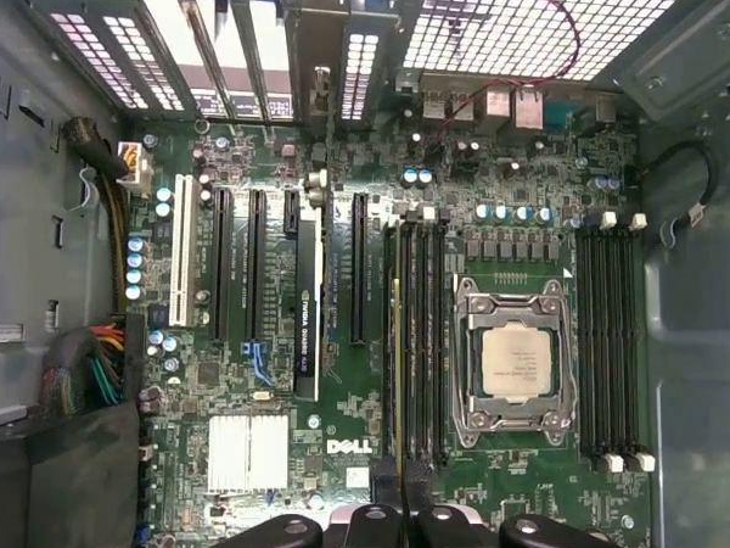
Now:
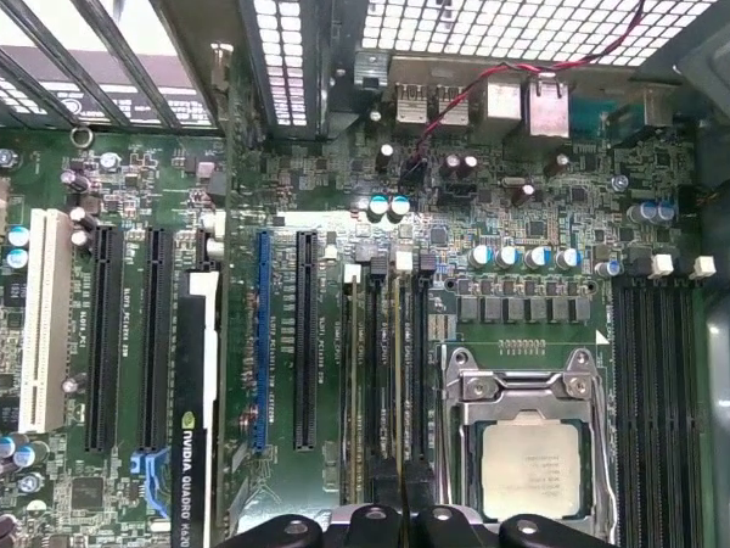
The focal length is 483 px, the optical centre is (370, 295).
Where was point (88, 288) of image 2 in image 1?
[208, 231]
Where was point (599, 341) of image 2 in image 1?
[565, 275]
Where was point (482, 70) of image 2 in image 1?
[483, 82]
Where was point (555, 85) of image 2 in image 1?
[533, 93]
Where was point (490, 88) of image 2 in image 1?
[489, 95]
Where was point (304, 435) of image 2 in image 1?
[360, 334]
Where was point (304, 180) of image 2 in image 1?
[357, 158]
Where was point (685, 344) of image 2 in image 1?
[627, 277]
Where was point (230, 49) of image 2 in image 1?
[327, 70]
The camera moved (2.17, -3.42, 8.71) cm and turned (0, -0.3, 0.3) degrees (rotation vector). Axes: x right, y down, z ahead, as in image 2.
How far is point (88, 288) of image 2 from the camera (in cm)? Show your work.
In image 1: (208, 231)
Lens distortion: small
With the camera's turn undone = (208, 231) rotated by (0, 0.3, -0.3) degrees = (210, 232)
Disparity in x = 210 - 88 = 122 px
Pixels from centre = 210 - 370 = -160 px
Depth = (focal length · move right - pixels from centre · move ahead) / disparity = (483 · 2.17 - (-160) · 8.71) / 122 = (1048.11 - (-1393.6)) / 122 = 2441.71 / 122 = 20.0 cm
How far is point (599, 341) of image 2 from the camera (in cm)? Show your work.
In image 1: (565, 275)
Lens distortion: small
With the camera's turn undone = (565, 275) rotated by (0, 0.3, -0.3) degrees = (568, 274)
Disparity in y = 274 - 341 = -67 px
Pixels from centre = 274 - 295 = -21 px
Depth = (focal length · move down - pixels from centre · move ahead) / disparity = (483 · (-3.42) - (-21) · 8.71) / (-67) = (-1651.86 - (-182.91)) / (-67) = -1468.95 / (-67) = 21.9 cm
